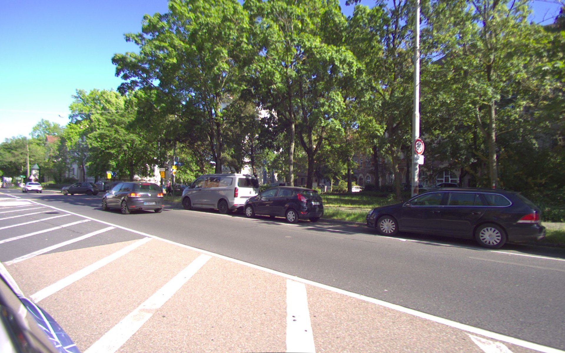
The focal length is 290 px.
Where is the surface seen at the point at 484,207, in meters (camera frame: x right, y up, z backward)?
(5.18, -0.78, -7.36)

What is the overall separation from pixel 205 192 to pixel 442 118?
13.8m

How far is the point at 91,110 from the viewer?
47.9 metres

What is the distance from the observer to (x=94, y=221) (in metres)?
10.2

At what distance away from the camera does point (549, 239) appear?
312 inches

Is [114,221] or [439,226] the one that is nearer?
[439,226]

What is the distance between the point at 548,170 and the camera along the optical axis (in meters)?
13.7

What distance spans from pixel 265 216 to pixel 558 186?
1303cm

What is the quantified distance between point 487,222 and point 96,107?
55.4 metres

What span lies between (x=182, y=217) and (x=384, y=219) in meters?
7.78

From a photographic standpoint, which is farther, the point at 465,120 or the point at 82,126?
the point at 82,126

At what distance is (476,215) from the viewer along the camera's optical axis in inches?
293

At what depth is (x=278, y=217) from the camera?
42.0 ft

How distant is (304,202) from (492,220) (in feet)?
19.6

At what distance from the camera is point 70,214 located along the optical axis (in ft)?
39.7

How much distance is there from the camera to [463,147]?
15.3 metres

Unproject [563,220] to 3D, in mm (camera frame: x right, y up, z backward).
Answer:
(8340, -1269, -8588)

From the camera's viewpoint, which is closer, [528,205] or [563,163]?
[528,205]

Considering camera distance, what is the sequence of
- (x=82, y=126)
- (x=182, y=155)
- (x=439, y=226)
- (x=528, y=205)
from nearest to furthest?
(x=528, y=205), (x=439, y=226), (x=182, y=155), (x=82, y=126)

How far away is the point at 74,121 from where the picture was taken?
5305 centimetres

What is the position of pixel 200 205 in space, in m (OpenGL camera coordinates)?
(-4.18, -1.57, -15.80)

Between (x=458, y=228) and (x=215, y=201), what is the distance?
1079cm

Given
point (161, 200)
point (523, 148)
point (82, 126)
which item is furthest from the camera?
point (82, 126)
